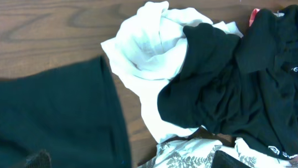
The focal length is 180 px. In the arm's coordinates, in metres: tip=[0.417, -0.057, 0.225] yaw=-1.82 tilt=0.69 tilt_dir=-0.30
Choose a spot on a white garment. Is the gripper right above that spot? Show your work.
White garment: pixel (148, 38)
Where the gripper would land: (125, 152)
Error right in the image ≈ 0.036 m
Error up in the image ≈ 0.190 m
Image right, in the arm's axes = (cos(yaw), sin(yaw)) = (cos(-1.82), sin(-1.82)) = (-0.247, -0.969)
Image up, in the arm's axes = (-sin(yaw), cos(yaw)) = (0.969, -0.247)
Move = error right · image right + error up · image up = 0.036 · (-0.247, -0.969) + 0.190 · (0.969, -0.247) = (0.175, -0.082) m
New position = tip + move = (0.417, -0.057) + (0.175, -0.082) = (0.592, -0.139) m
Distance to move = √(0.175² + (-0.082)²) = 0.193 m
Lined up (within 0.02 m)? 0.193 ≥ 0.02, so no
